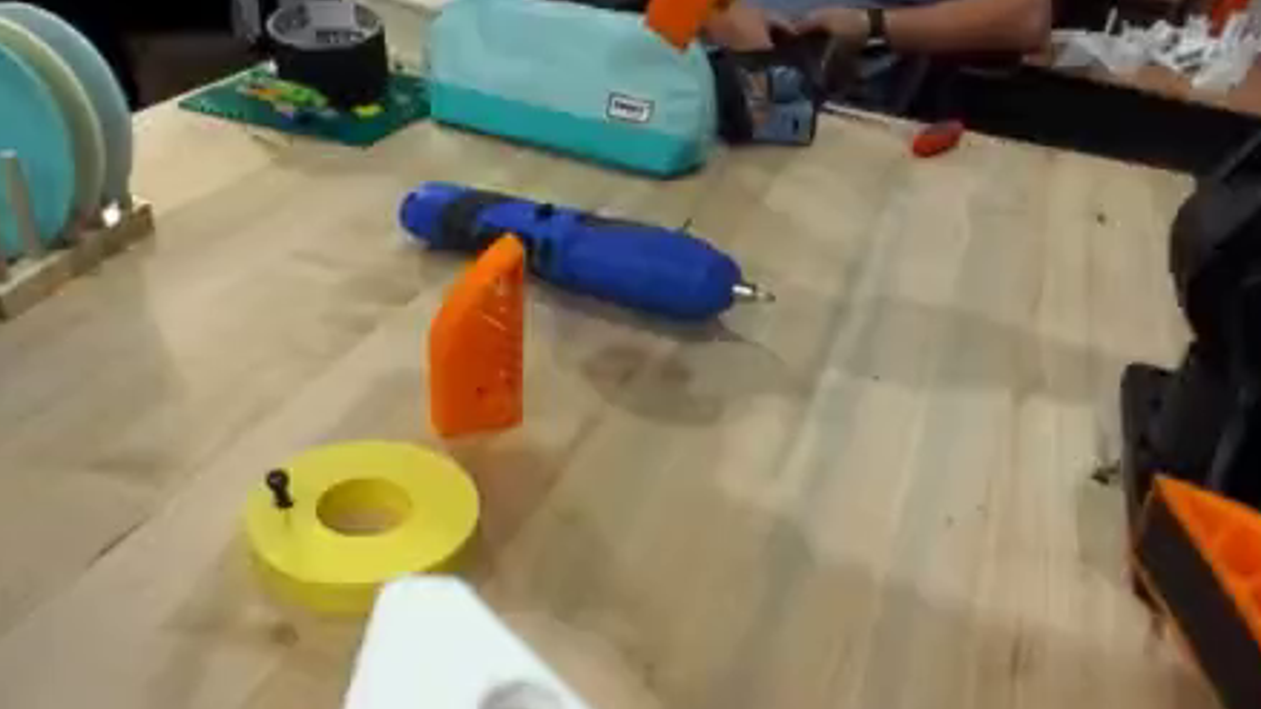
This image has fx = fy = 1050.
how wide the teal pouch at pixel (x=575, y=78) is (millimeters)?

I'd put it at 103mm.

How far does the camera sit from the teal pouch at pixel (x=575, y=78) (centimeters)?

Around 76.1cm.

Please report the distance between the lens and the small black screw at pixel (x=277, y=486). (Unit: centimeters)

About 40.0cm.

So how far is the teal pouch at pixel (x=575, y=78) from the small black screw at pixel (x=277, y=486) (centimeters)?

roughly 46.9cm

